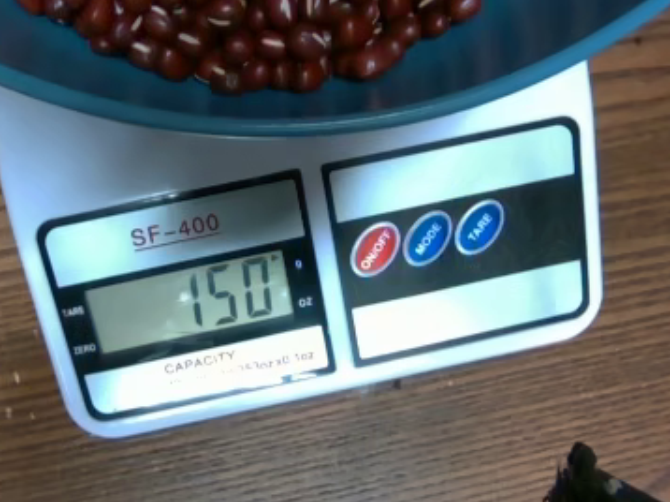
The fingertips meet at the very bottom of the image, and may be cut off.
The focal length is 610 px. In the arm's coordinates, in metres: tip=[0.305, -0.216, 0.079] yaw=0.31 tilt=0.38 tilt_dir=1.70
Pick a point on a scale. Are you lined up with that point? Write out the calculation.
Scale: pixel (264, 270)
Spot straight below the gripper: (250, 380)
Gap right in the image ~ 0.003 m
Gap up in the image ~ 0.030 m
Image right, in the arm's axes = (cos(yaw), sin(yaw)) = (cos(0.31), sin(0.31)) = (0.952, 0.305)
Image up, in the arm's axes = (-sin(yaw), cos(yaw)) = (-0.305, 0.952)
Move = gap right * image right + gap up * image up = 0.003 * (0.952, 0.305) + 0.030 * (-0.305, 0.952) = (-0.006, 0.029) m
New position = tip + move = (0.305, -0.216) + (-0.006, 0.029) = (0.299, -0.187) m
Distance to move = sqrt((-0.006)**2 + 0.029**2) = 0.030 m
Lined up (within 0.02 m)? 0.030 >= 0.02, so no
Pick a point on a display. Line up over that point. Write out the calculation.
Display: pixel (203, 298)
Spot straight below the gripper: (250, 380)
Gap right in the image ~ -0.013 m
Gap up in the image ~ 0.023 m
Image right, in the arm's axes = (cos(yaw), sin(yaw)) = (cos(0.31), sin(0.31)) = (0.952, 0.305)
Image up, in the arm's axes = (-sin(yaw), cos(yaw)) = (-0.305, 0.952)
Move = gap right * image right + gap up * image up = -0.013 * (0.952, 0.305) + 0.023 * (-0.305, 0.952) = (-0.019, 0.018) m
New position = tip + move = (0.305, -0.216) + (-0.019, 0.018) = (0.286, -0.198) m
Distance to move = sqrt((-0.019)**2 + 0.018**2) = 0.026 m
Already lined up (within 0.02 m)? 0.026 >= 0.02, so no
